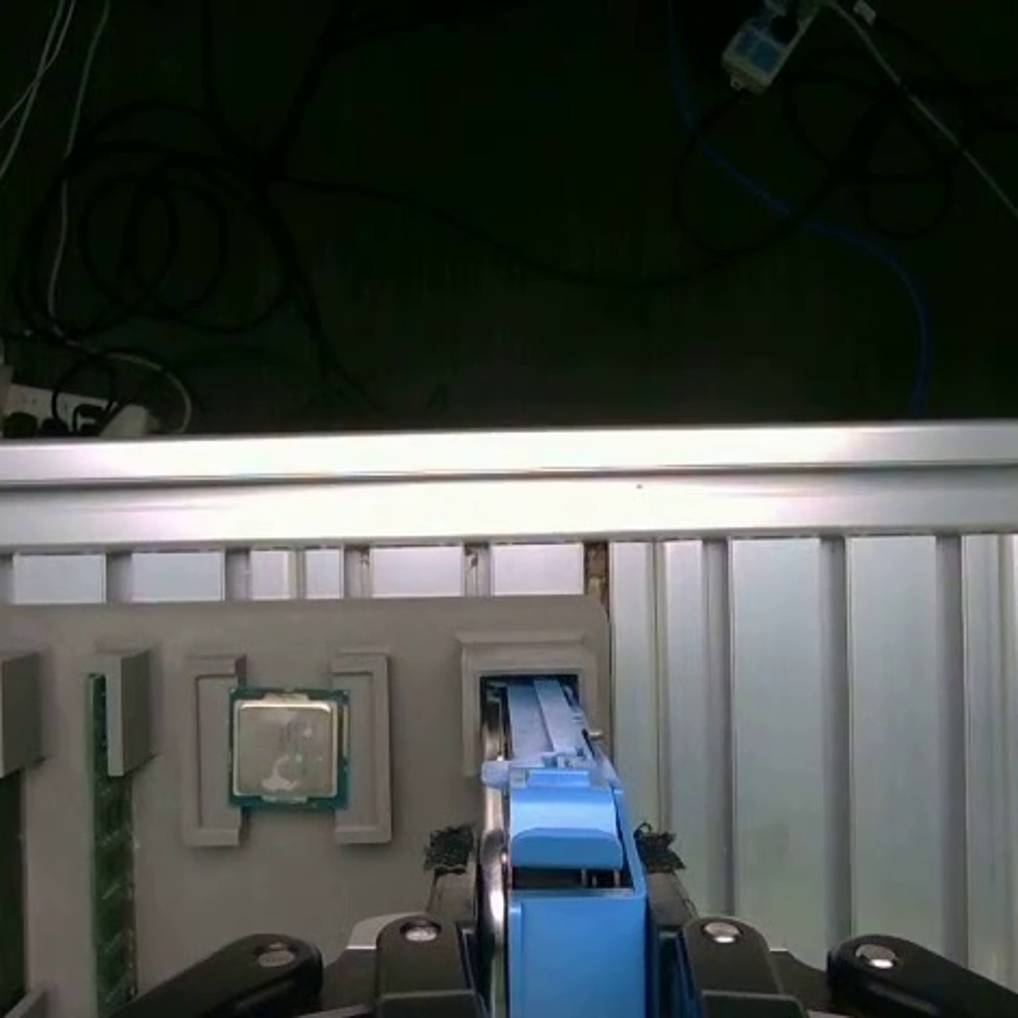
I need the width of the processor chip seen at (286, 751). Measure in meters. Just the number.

0.036

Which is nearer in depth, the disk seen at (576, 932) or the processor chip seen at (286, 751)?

disk

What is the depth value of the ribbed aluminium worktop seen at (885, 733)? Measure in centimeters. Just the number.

28.4

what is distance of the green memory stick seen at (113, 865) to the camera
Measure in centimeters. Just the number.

25.9

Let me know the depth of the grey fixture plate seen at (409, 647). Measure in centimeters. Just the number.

27.3

